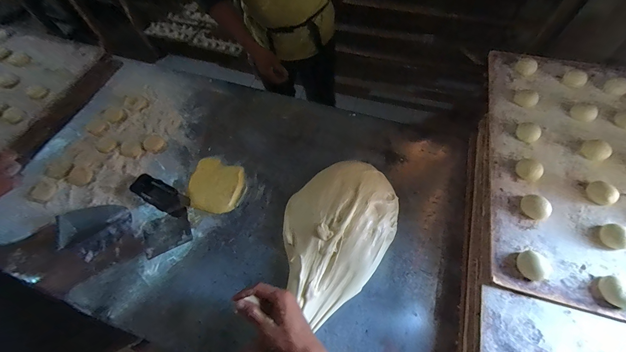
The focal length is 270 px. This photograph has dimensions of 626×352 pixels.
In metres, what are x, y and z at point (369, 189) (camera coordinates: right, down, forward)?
(0.114, 0.027, 0.556)

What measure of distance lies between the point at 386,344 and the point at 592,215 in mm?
439

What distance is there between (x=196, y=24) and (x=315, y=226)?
2.151 meters

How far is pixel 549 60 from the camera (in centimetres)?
70.7

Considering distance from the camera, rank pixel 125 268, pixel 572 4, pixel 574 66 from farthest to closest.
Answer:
1. pixel 572 4
2. pixel 574 66
3. pixel 125 268

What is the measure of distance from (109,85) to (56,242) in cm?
52.1

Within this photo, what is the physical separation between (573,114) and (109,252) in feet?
3.476

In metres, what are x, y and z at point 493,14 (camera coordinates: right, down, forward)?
(1.024, -0.917, 1.560)

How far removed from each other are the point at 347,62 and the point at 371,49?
6.31 inches

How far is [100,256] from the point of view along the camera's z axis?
1.950 feet

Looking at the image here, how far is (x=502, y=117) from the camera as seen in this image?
630 millimetres

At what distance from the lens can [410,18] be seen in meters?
1.555

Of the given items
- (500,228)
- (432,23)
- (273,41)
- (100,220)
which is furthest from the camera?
(432,23)

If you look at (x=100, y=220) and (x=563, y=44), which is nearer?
(x=100, y=220)

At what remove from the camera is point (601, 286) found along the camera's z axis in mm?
436

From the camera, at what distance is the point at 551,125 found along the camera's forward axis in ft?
1.986

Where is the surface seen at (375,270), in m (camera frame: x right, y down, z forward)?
(0.120, 0.182, 0.528)

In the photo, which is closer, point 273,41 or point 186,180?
point 186,180

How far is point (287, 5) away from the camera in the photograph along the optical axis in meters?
0.929

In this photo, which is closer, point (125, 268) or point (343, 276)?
point (343, 276)

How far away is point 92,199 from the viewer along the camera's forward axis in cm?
64.8

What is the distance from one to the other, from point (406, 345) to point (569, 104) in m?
0.637

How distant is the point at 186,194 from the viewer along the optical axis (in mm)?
635
